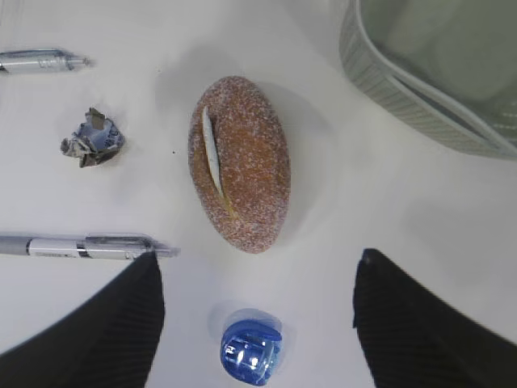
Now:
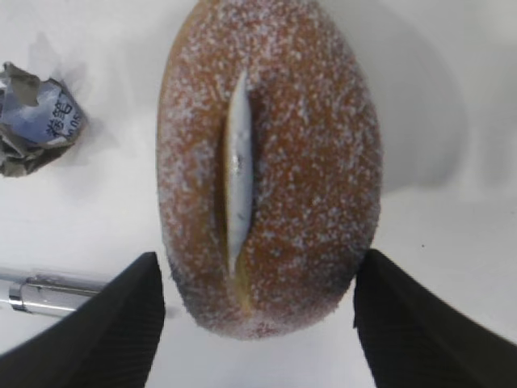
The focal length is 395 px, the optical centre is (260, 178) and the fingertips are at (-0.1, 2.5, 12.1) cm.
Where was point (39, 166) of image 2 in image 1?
[102, 161]
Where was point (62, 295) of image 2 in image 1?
[112, 243]
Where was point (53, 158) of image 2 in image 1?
[108, 158]
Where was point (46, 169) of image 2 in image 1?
[102, 167]
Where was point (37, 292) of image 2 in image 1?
[94, 244]
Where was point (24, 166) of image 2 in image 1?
[95, 160]
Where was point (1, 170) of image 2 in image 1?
[83, 161]
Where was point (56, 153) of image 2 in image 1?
[110, 156]
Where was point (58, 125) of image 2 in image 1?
[111, 141]
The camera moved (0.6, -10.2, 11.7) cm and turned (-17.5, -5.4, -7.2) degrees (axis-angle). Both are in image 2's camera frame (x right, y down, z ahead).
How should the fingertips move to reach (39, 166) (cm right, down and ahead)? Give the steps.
Match in image 1: (102, 161)
Lens distortion: small
Corrected for the turn = (102, 161) rotated by (17.5, 5.4, 7.2) degrees = (146, 19)
Disparity in y = 19 - 166 = -147 px
Pixels from centre = 19 - 178 = -159 px
Depth = (focal length * move down - pixels from centre * move ahead) / disparity = (395 * (-10.2) - (-159) * 11.7) / (-147) = (-4029 - (-1860.3)) / (-147) = -2168.7 / (-147) = 14.8 cm
Right of the camera = (x - centre x) * depth / focal length = (39 - 260) * 14.8 / 395 = -8.3 cm
Down from the camera = (y - centre y) * depth / focal length = (166 - 178) * 14.8 / 395 = -0.4 cm
Offset = (right, down, depth) - fingertips = (-8.3, -0.4, 14.8) - (-0.1, 2.5, 12.1) = (-8.2, -2.9, 2.7) cm
Between the fingers? no
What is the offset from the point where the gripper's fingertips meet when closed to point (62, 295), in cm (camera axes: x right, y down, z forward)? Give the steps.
Match in image 1: (112, 243)
Lens distortion: small
Corrected for the turn = (112, 243) rotated by (17.5, 5.4, 7.2) degrees = (154, 105)
Disparity in y = 105 - 295 = -190 px
Pixels from centre = 105 - 178 = -73 px
Depth = (focal length * move down - pixels from centre * move ahead) / disparity = (395 * (-10.2) - (-73) * 11.7) / (-190) = (-4029 - (-854.1)) / (-190) = -3174.9 / (-190) = 16.7 cm
Right of the camera = (x - centre x) * depth / focal length = (62 - 260) * 16.7 / 395 = -8.4 cm
Down from the camera = (y - centre y) * depth / focal length = (295 - 178) * 16.7 / 395 = 4.9 cm
Offset = (right, down, depth) - fingertips = (-8.4, 4.9, 16.7) - (-0.1, 2.5, 12.1) = (-8.3, 2.4, 4.6) cm
Between the fingers? no
